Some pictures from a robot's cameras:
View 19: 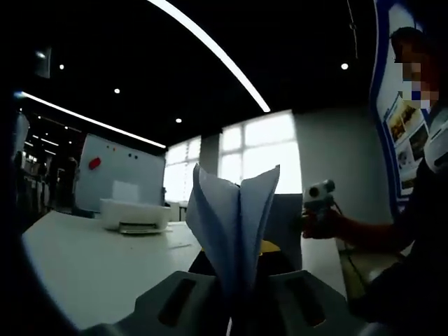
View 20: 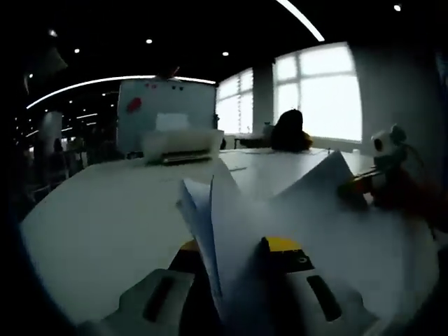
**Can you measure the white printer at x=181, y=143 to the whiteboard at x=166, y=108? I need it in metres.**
Approximately 0.60 meters.

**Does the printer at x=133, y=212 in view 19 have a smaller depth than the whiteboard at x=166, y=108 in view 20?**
Yes.

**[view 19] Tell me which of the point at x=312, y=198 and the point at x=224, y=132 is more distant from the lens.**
The point at x=224, y=132.

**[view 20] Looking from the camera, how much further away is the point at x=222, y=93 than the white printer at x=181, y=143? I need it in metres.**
Approximately 3.47 meters.

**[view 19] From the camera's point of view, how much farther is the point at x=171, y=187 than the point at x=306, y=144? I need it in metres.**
Approximately 1.60 meters.

